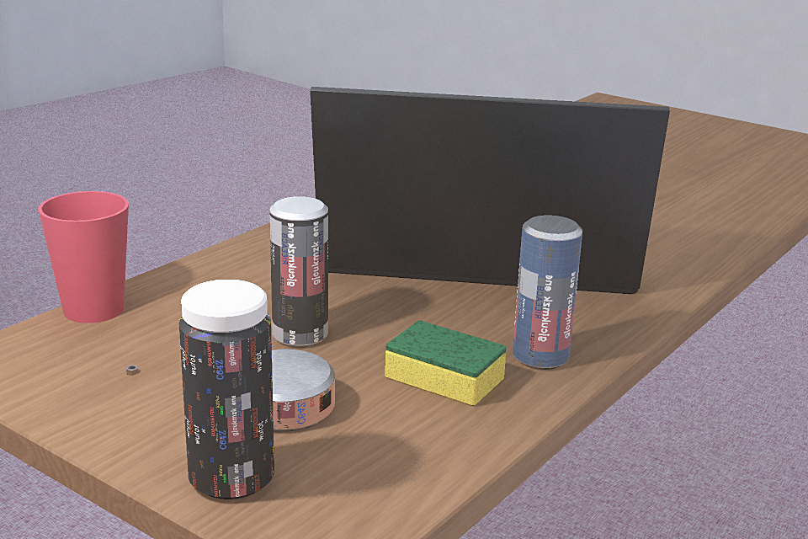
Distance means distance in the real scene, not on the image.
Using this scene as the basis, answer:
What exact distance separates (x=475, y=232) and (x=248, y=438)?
42.5cm

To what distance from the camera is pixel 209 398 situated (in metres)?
0.759

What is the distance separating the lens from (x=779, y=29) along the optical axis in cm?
310.5

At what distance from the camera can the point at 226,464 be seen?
30.72 inches

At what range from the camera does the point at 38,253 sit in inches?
111.70

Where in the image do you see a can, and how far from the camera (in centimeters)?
(299, 271), 98.3 centimeters

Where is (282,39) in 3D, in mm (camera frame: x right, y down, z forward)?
(-503, -952, 4491)

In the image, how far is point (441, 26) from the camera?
391.7cm

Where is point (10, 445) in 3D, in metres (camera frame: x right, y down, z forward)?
(-0.322, 0.144, 0.890)

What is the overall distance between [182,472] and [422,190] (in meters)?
0.406

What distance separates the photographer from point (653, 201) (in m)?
1.079

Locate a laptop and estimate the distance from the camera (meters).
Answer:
(482, 183), 1.089 meters

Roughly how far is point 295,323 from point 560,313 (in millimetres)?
243

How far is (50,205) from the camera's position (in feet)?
3.431

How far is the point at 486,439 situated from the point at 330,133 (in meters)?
0.360

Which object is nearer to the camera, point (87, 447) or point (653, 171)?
point (87, 447)

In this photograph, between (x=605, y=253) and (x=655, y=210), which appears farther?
(x=655, y=210)

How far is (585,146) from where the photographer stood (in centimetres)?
105.1

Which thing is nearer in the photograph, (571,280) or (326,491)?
(326,491)
